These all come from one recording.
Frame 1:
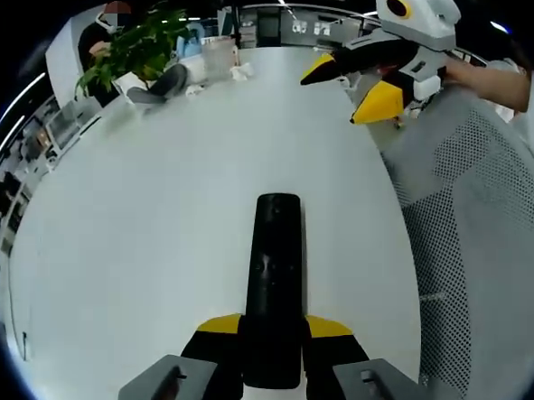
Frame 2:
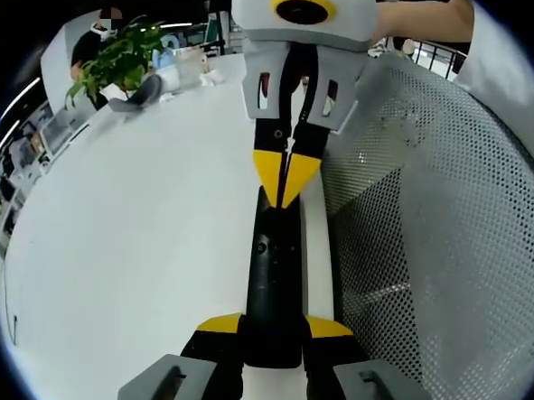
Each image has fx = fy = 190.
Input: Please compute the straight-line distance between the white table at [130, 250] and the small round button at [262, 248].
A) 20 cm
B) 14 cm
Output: B
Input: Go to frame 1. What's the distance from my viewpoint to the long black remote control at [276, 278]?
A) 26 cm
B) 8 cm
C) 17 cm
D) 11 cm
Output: D
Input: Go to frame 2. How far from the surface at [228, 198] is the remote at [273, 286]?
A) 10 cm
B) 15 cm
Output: A
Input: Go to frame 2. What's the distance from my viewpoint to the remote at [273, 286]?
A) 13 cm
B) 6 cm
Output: A
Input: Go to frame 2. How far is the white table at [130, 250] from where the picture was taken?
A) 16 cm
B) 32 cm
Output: A
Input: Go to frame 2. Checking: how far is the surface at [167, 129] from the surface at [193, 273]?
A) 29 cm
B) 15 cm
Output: A
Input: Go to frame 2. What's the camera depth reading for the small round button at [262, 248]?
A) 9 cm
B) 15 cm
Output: B
